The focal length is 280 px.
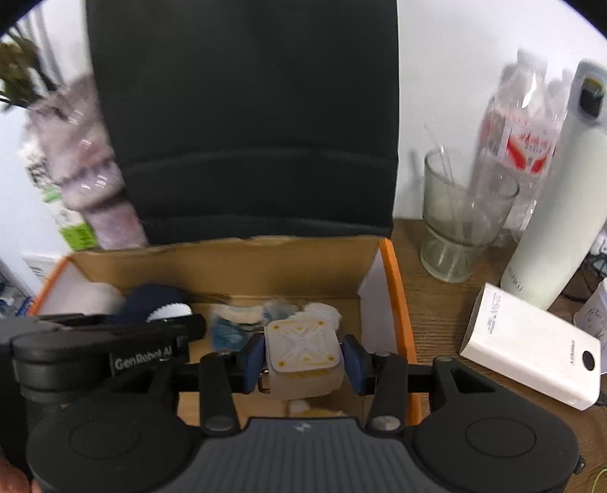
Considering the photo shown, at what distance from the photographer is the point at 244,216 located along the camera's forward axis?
9.38 inches

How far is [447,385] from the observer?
69mm

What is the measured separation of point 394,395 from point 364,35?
17.4cm

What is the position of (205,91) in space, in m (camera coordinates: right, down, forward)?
(-0.071, -0.129, 0.162)

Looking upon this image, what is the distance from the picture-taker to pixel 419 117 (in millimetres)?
240

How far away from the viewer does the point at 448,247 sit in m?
0.227

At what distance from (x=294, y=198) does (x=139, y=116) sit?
0.152m

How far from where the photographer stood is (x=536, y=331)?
0.169 m

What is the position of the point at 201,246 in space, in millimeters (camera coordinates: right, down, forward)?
(-81, -21, 211)

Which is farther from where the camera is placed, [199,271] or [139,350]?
[199,271]

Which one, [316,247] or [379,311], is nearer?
[379,311]

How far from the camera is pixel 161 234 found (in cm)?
26.9

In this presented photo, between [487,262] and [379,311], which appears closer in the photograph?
[379,311]

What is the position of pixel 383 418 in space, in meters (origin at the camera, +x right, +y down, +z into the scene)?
(0.018, 0.034, 0.058)

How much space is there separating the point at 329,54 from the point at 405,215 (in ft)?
0.757

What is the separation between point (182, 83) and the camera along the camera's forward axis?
15.8 cm

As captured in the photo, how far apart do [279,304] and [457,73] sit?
280mm

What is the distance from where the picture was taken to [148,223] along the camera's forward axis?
262mm

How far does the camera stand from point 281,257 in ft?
0.701

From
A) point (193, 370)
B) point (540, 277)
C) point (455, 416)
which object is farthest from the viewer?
point (540, 277)

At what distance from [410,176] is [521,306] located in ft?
0.608

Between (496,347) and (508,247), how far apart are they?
0.536 ft

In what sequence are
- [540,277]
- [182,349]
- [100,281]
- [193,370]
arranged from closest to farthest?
[193,370]
[182,349]
[540,277]
[100,281]
